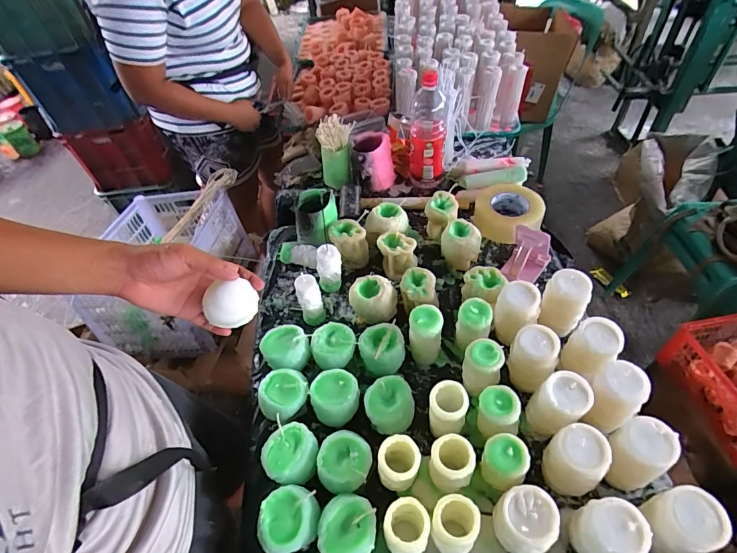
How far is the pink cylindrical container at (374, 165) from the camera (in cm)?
95.9
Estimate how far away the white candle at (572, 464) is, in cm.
51.3
